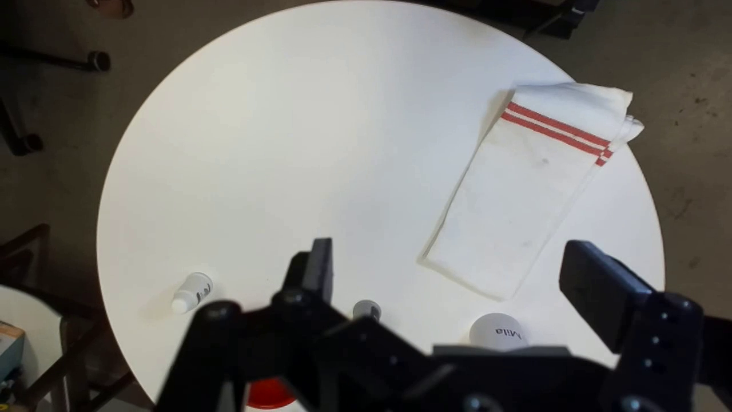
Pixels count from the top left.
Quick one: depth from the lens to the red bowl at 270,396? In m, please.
About 0.721 m.
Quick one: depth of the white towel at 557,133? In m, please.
About 0.540 m.
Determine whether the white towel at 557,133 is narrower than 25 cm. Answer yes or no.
Yes.
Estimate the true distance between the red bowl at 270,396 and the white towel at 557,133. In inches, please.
About 24.2 in.
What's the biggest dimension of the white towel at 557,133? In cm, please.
About 32.5 cm.
